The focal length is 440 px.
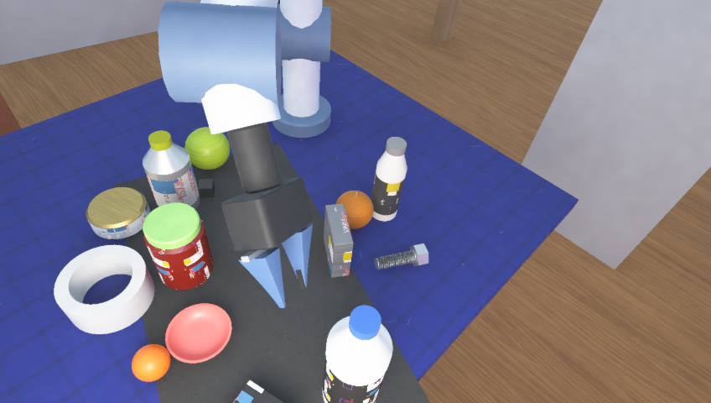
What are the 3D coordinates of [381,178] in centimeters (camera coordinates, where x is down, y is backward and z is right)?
(-3.6, -68.2, 4.0)

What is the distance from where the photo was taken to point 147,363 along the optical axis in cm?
51.4

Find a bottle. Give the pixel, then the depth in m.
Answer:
[389,180], 0.676 m

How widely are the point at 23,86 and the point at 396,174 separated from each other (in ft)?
7.793

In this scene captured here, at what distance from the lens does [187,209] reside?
584 millimetres

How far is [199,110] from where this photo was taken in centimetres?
90.4

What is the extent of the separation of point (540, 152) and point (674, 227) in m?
0.778

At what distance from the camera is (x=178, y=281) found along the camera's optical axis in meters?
0.605

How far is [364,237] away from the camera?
0.721m

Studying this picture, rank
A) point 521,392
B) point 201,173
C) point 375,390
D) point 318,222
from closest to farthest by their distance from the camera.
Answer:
point 375,390 < point 318,222 < point 201,173 < point 521,392

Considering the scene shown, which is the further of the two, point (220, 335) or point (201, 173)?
point (201, 173)

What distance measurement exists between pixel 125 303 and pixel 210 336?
0.370ft

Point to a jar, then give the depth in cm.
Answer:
[179,245], 55.5 cm

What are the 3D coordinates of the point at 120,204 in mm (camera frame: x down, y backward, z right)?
(4, -676, -361)

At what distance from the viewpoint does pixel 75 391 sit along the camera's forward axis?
0.526 metres

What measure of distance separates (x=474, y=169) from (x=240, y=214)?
56.0 cm

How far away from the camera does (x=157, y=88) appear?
0.941 meters

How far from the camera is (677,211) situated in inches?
79.49

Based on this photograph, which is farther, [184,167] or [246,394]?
[184,167]
